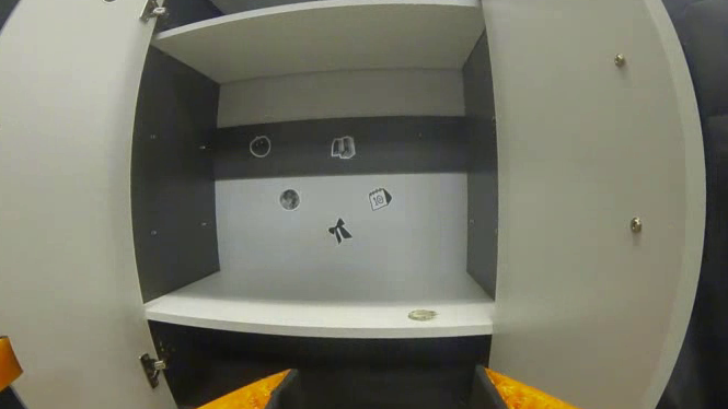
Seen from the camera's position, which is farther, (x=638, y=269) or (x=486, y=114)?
(x=486, y=114)

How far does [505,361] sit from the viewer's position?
0.293 meters

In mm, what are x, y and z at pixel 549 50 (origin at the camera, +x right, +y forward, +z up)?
(126, 198, 126)

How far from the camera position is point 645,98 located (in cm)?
10.7

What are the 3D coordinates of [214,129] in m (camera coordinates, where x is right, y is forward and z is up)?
(-0.305, 0.649, 0.175)

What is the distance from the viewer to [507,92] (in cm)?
29.8

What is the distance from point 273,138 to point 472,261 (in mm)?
458

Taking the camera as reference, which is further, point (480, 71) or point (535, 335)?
point (480, 71)

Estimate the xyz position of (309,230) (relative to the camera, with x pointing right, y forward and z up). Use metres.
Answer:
(-0.104, 0.652, -0.054)

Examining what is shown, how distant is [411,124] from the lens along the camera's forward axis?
63.6cm

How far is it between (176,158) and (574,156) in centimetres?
55.6

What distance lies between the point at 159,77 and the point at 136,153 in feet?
0.488

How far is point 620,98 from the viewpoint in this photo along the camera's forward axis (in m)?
0.127

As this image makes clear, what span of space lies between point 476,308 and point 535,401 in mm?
319

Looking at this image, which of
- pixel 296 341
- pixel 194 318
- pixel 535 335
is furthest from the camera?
pixel 296 341

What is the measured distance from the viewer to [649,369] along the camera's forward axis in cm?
9.4

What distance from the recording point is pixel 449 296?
464 millimetres

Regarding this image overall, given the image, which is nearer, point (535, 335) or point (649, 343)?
point (649, 343)

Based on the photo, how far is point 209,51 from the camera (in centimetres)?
48.8

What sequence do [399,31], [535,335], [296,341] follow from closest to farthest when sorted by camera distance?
[535,335] < [399,31] < [296,341]

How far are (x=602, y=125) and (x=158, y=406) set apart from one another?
1.940 feet

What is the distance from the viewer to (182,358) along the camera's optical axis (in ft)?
1.470

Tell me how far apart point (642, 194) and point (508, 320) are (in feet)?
0.731
